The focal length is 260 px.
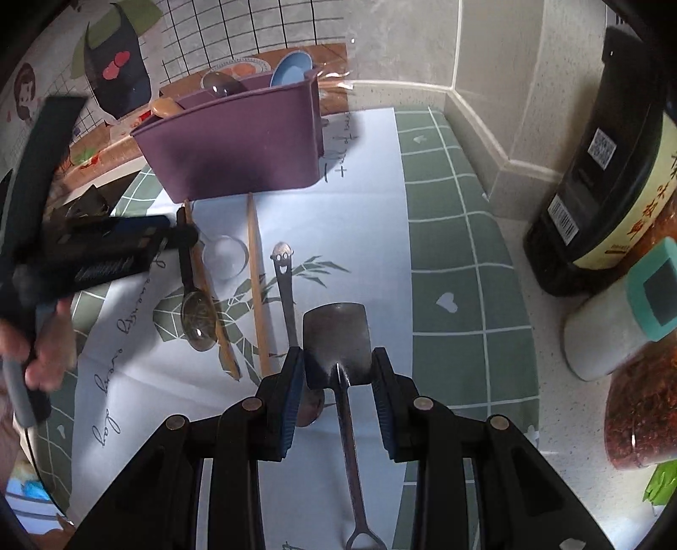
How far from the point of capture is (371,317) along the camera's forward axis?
0.168m

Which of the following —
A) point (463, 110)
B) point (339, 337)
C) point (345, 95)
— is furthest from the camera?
point (345, 95)

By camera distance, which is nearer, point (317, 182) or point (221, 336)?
point (221, 336)

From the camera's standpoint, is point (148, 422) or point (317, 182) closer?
point (148, 422)

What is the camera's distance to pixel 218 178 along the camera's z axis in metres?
0.222

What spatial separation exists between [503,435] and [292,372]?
0.080 meters

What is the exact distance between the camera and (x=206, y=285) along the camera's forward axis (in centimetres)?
19.0

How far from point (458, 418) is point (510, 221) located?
21.0cm

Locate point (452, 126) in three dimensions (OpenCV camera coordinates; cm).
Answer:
(14.3, -19.9, 25.5)

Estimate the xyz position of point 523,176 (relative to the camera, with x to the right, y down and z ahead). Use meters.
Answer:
(0.158, -0.094, 0.165)

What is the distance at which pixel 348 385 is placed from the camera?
0.110 meters

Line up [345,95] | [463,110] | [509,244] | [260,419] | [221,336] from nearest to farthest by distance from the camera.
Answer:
[260,419], [221,336], [509,244], [463,110], [345,95]

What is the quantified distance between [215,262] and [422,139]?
250mm

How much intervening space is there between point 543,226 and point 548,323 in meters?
0.077

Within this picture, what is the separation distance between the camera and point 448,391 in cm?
13.7

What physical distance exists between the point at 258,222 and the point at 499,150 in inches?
8.99

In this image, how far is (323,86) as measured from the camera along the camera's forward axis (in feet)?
0.922

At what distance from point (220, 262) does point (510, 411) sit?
0.239 m

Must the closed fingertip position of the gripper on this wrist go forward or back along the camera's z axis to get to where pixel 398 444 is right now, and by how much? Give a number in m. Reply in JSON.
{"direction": "back", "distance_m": 0.062}

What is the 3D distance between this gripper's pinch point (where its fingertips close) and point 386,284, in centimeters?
7.1

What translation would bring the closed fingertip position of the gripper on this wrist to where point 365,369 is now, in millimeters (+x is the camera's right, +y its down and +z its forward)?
(11, 0, -16)

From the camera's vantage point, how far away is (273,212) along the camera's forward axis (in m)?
0.225

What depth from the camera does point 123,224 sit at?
14.6cm

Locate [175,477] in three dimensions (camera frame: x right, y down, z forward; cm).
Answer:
(-4.1, 4.8, 4.3)

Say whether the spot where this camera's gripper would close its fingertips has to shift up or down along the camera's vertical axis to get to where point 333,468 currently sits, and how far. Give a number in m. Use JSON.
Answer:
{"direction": "down", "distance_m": 0.066}

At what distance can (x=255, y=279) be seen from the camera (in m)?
0.191

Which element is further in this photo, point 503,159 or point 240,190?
point 240,190
